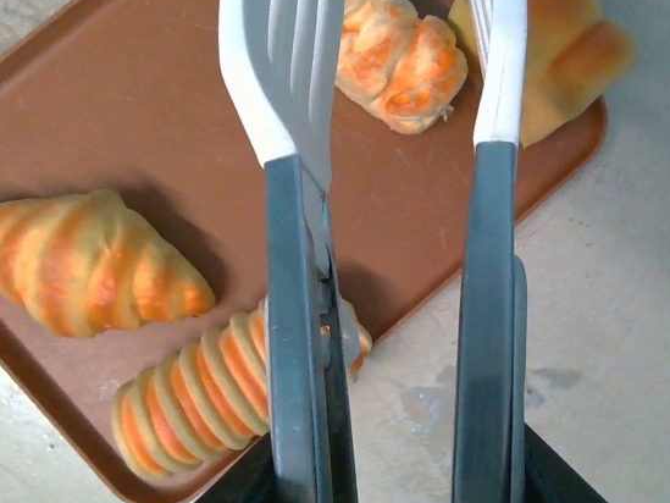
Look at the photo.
Always grabbing the leftmost remaining item in view, which of the croissant seen at column 92, row 260 or the oblong roll seen at column 397, row 59 gets picked second?
the oblong roll
From the camera's view, which of the two is not the rightmost: the croissant seen at column 92, row 260 or the cube bun seen at column 569, row 40?
the croissant
Which direction in the picture, right or left, would the cube bun seen at column 569, row 40 travel if it were pushed directly toward the gripper?
left
